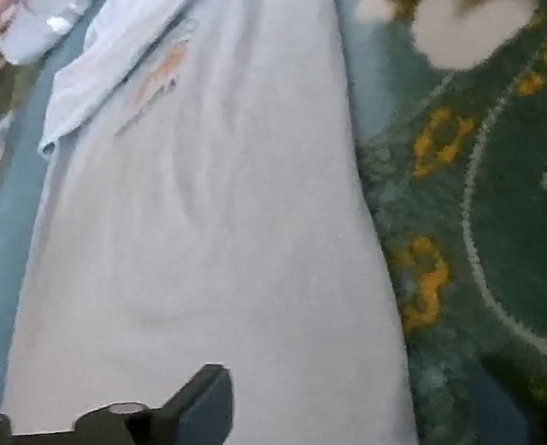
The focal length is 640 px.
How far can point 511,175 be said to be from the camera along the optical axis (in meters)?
0.163

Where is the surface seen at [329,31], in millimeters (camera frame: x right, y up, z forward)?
(22, 80, 260)

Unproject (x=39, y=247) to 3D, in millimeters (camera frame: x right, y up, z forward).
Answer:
(-177, -18, 460)

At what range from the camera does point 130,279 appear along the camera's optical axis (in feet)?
1.041

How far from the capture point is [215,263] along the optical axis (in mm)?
258

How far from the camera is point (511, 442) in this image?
9.4 centimetres

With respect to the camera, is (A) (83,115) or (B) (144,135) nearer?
(B) (144,135)

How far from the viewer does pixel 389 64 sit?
22.2cm

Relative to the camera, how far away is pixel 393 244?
0.622ft

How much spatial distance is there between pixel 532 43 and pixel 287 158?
105 millimetres

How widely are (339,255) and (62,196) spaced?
333 millimetres

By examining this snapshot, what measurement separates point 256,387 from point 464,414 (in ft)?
0.262

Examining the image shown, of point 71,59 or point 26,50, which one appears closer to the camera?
point 71,59

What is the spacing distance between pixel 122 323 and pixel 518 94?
21.6 cm

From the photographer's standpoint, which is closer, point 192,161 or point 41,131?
point 192,161

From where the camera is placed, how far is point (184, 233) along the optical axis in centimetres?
28.9

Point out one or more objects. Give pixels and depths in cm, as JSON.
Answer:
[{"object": "T-shirt", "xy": [206, 250], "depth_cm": 26.8}]

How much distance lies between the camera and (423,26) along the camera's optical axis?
215mm
